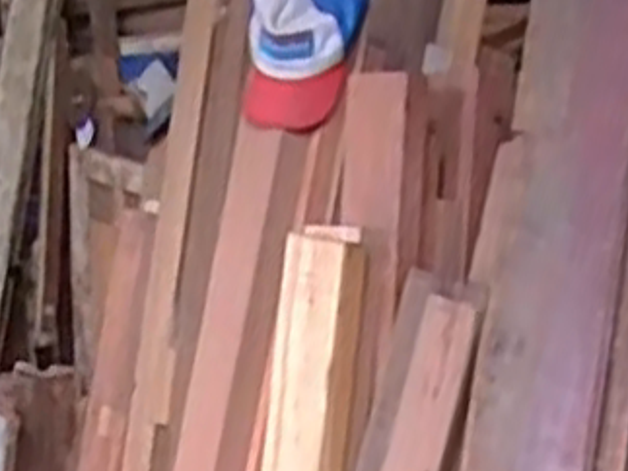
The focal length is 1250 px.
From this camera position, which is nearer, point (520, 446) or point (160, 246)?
point (520, 446)

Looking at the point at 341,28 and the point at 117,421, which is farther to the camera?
the point at 117,421

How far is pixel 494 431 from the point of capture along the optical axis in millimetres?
1602

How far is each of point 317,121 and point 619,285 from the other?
19.30 inches

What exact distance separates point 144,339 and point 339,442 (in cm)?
54.3

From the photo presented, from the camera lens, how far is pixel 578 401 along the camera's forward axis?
158.6 centimetres

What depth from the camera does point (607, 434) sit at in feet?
5.278

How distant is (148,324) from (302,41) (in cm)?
57.2

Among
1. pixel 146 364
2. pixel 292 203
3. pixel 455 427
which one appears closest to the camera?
pixel 455 427

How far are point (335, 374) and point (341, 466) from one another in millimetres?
123

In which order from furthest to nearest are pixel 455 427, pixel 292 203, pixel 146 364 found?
pixel 146 364
pixel 292 203
pixel 455 427

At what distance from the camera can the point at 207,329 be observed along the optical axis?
1.896 metres

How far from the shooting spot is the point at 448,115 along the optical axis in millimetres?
1887

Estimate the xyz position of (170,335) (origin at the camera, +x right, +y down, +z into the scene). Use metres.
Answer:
(-0.233, 0.162, 2.018)

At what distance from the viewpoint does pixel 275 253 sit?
5.762 ft

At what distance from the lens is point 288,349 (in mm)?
1696

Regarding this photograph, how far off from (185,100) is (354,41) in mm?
382

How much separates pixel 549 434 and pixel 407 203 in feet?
1.286

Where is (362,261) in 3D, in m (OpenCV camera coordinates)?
(0.068, 0.037, 1.752)

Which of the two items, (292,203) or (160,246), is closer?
(292,203)

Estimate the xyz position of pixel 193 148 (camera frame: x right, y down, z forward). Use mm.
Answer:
(-194, -139, 2010)

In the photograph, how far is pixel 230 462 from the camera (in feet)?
5.676

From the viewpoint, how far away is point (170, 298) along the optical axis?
2024 mm
